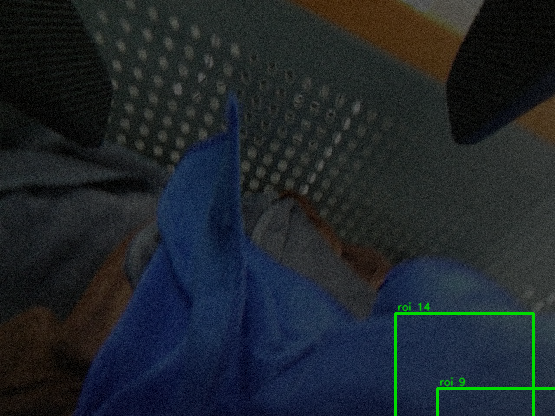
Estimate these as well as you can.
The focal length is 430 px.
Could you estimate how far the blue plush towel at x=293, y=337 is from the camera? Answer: 21.4 cm
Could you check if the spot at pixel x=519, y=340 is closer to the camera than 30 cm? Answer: yes
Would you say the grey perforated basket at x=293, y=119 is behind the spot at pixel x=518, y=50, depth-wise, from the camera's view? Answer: yes
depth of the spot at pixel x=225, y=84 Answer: 23.5 cm
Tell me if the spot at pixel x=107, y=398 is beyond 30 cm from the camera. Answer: no
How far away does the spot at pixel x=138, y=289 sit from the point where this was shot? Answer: 18.7 cm
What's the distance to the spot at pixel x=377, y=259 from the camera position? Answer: 30.8 cm
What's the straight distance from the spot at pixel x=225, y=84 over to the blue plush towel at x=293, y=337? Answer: 14.0 cm
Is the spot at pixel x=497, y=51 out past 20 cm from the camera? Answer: no
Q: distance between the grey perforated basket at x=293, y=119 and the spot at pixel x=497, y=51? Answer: 16.3 cm
